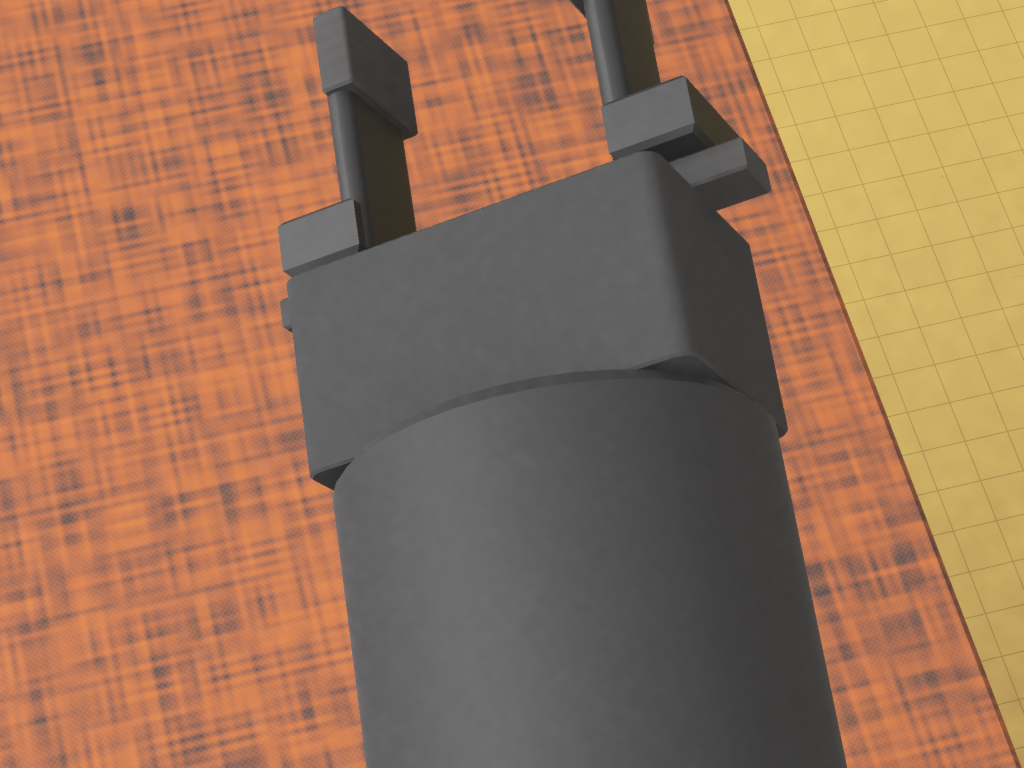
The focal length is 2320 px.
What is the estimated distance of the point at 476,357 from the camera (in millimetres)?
370

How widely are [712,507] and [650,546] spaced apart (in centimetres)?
1.3

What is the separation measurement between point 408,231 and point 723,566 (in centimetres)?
10.4

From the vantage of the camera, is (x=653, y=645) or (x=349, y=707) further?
(x=349, y=707)

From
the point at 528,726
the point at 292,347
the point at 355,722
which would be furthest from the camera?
the point at 292,347

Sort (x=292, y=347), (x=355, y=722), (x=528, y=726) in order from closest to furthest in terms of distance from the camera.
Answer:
(x=528, y=726) < (x=355, y=722) < (x=292, y=347)

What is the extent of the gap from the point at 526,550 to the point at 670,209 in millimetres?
62

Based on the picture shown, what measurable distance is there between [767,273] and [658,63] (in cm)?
8.4

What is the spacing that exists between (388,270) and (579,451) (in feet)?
0.181

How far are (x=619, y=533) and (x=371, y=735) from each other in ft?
0.168

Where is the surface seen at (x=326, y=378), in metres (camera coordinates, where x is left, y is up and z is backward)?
(0.030, 0.001, -0.381)

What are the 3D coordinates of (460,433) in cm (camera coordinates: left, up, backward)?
(0.8, -0.7, -35.1)

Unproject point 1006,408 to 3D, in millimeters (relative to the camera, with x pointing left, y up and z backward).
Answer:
(-317, -16, -1490)

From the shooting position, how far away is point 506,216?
14.78 inches

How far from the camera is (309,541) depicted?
659 millimetres

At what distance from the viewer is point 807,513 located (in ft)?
2.184

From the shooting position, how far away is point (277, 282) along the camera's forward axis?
700mm

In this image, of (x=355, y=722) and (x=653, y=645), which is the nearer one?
(x=653, y=645)

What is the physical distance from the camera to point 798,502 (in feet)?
2.190

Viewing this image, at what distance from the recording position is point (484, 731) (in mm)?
335

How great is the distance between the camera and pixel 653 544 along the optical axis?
34.2cm

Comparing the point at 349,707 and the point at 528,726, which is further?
the point at 349,707

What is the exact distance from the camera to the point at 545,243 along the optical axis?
14.60 inches
